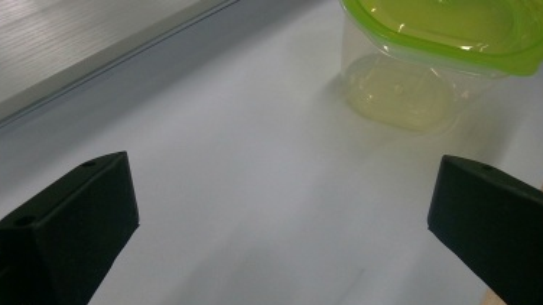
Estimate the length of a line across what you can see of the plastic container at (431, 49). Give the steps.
Actual size ≈ 11.0 cm
Edges: (342, 65), (537, 65)
Apparent size = 537 - 342 = 195 px
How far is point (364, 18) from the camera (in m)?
0.14
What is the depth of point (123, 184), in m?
0.09
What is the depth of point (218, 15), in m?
0.24
